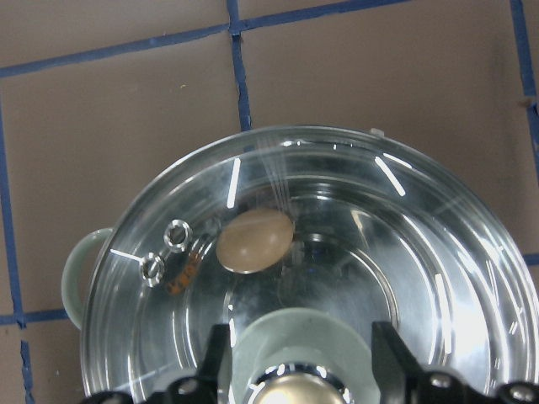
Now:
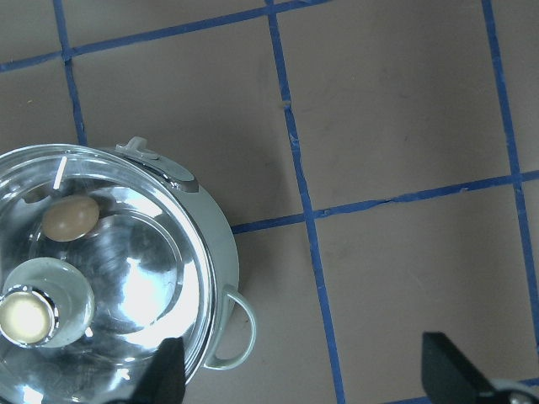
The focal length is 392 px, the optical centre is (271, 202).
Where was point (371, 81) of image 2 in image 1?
out of view
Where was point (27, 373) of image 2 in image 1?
out of view
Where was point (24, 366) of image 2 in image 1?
out of view
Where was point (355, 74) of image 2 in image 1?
out of view
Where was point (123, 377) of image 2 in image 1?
out of view
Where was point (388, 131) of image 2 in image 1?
out of view
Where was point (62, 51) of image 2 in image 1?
[230, 24]
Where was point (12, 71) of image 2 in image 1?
[163, 47]
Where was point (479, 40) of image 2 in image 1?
out of view
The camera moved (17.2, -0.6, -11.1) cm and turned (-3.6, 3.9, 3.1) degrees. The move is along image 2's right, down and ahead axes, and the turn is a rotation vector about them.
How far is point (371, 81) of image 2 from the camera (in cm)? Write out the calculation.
In image 1: out of view, so can't triangulate
Estimated depth ≈ 44.0 cm
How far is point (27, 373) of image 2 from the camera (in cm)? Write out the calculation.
In image 1: out of view, so can't triangulate
Estimated depth ≈ 35.6 cm
